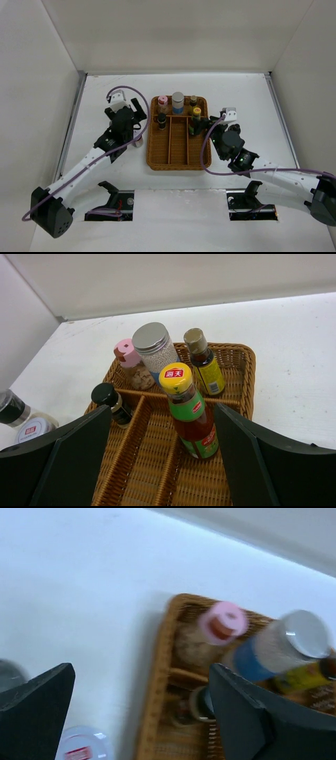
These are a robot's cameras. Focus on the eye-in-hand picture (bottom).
(1) At what distance from the camera does the pink-capped jar at x=222, y=622 appear?
A. 21.8 inches
B. 7.6 inches
C. 12.8 inches
Solution: C
(2) Is point x=158, y=688 at a shallower depth than point x=101, y=752?
A. Yes
B. No
Solution: B
(3) How far does the grey-lidded jar at x=292, y=639 lie from the point of view of this shot?
A. 18.1 inches
B. 7.5 inches
C. 11.6 inches
Solution: C
(4) Is point x=170, y=629 nearer to the camera than the wicker tray at x=148, y=747, or the other way round?
A. point x=170, y=629
B. the wicker tray at x=148, y=747
Solution: B
(5) Hey, which is nearer the camera, point x=236, y=758 or point x=121, y=509?
A. point x=236, y=758
B. point x=121, y=509
Solution: A
(6) Find the depth of point x=129, y=759.
A. 19.5 inches
B. 29.0 inches
C. 13.2 inches
Solution: C
(7) Find the distance between point x=330, y=744 and the camera.
A. 3.3 inches
B. 2.0 inches
Solution: B
(8) How far does point x=158, y=688 sit from the wicker tray at x=148, y=747?
A. 2.7 inches
B. 6.7 inches
C. 4.3 inches
D. 1.7 inches
Solution: A
